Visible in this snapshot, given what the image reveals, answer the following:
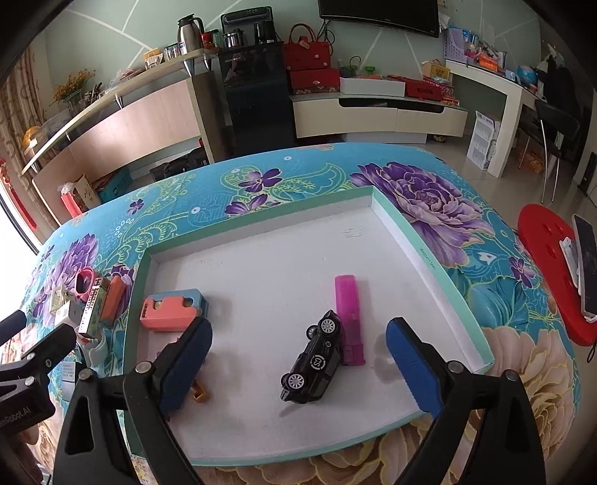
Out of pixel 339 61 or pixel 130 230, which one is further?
pixel 339 61

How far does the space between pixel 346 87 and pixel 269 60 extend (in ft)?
1.580

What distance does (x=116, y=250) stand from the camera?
0.282 metres

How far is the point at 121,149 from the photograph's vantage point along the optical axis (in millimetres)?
1091

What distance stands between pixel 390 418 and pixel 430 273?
0.132 m

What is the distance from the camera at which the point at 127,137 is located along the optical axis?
1.044 metres

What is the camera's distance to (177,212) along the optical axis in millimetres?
315

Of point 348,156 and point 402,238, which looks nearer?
point 402,238

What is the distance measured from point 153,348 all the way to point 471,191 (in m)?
0.486

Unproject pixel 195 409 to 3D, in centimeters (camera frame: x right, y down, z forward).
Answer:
(-8.4, 12.6, 14.4)

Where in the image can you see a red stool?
(552, 269)

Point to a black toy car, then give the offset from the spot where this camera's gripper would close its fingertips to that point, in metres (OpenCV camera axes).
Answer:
(315,360), offset (0.011, 0.031, 0.008)

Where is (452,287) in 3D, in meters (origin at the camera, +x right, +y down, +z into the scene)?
(0.131, 0.026, 0.160)

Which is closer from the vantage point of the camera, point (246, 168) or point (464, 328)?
point (464, 328)

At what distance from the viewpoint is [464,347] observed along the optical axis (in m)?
0.146

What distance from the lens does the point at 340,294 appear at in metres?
0.192

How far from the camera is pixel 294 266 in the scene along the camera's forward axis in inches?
9.04

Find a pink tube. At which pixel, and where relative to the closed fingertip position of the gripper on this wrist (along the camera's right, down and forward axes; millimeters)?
(349, 317), offset (40, 12, 46)

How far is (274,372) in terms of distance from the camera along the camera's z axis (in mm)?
163

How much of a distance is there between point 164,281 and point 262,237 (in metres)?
0.129
